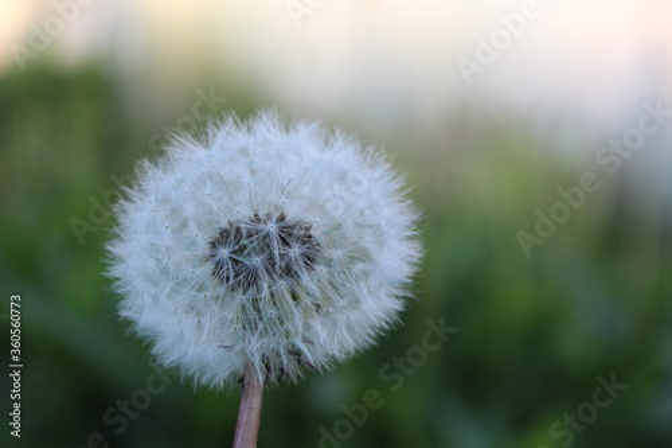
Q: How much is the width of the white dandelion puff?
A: Roughly 4.4 centimetres.
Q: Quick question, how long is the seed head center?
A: That's around 1.5 centimetres.
